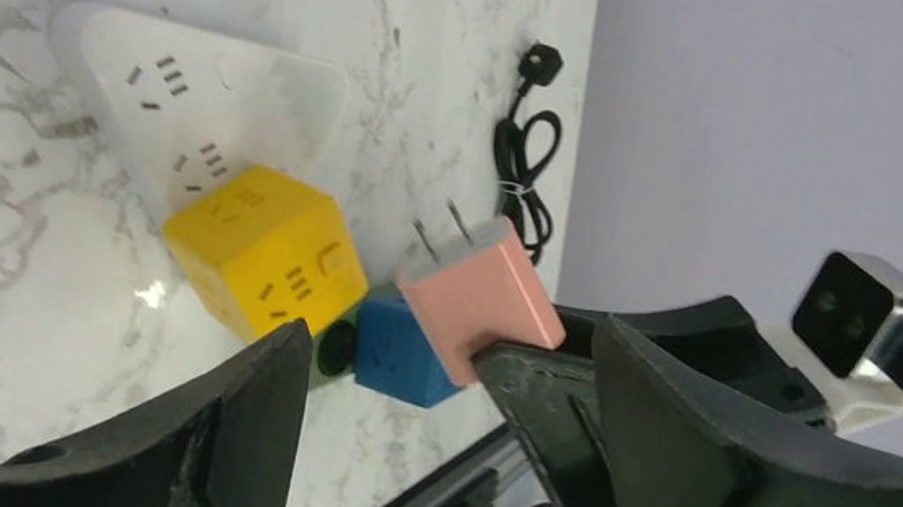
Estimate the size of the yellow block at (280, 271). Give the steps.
Actual size ≈ 7.9 cm
Endpoints: (227, 184), (317, 331)
Size in pixels = √((317 − 227)² + (331 − 184)²) = 172 px
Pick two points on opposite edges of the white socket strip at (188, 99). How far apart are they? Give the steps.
Actual size ≈ 9.0 cm
Endpoints: (157, 221), (206, 30)
Size in pixels = √((206 − 157)² + (221 − 30)²) = 197 px
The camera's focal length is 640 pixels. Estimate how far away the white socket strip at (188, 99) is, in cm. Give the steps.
Distance = focal length × actual size ÷ size in pixels = 640 × 9.0 ÷ 197 = 29.2 cm
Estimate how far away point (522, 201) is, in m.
0.637
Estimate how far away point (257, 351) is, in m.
0.116
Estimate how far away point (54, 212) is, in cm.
26.7
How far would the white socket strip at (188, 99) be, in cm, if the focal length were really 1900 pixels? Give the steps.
Distance = focal length × actual size ÷ size in pixels = 1900 × 9.0 ÷ 197 = 86.8 cm
